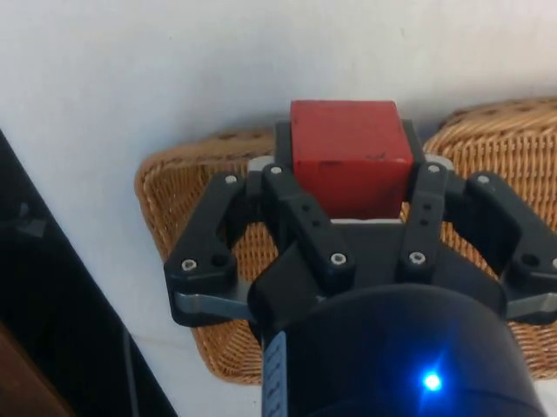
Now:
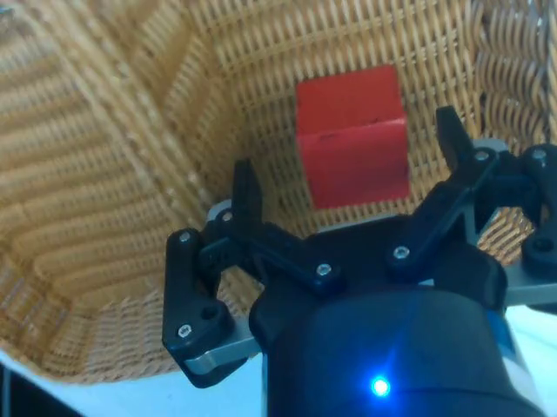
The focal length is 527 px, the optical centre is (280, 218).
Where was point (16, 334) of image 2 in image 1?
[213, 336]
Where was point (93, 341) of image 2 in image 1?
[252, 351]
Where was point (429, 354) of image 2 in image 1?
on the gripper
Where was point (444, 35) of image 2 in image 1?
out of view
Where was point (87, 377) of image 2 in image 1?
[247, 377]
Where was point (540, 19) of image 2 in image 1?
out of view
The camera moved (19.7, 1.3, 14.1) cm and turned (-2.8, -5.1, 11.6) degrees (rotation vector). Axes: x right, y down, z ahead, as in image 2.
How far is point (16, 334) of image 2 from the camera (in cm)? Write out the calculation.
Same point in image 1: (213, 336)
Lens distortion: small
With the camera's turn undone = (213, 336) rotated by (2.8, 5.1, -11.6) degrees = (282, 315)
Parallax in x = 282 - 16 = 266 px
Pixels from centre = 282 - 280 = 2 px
Depth = (focal length × move right - pixels from centre × move ahead) / parallax = (527 × 19.7 - 2 × 14.1) / 266 = (10381.9 - 28.2) / 266 = 10353.7 / 266 = 38.9 cm
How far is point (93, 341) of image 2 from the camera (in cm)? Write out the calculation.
Same point in image 1: (252, 351)
Lens distortion: small
With the camera's turn undone = (252, 351) rotated by (2.8, 5.1, -11.6) degrees = (323, 322)
Parallax in x = 323 - 93 = 230 px
Pixels from centre = 323 - 280 = 43 px
Depth = (focal length × move right - pixels from centre × move ahead) / parallax = (527 × 19.7 - 43 × 14.1) / 230 = (10381.9 - 606.3) / 230 = 9775.6 / 230 = 42.5 cm
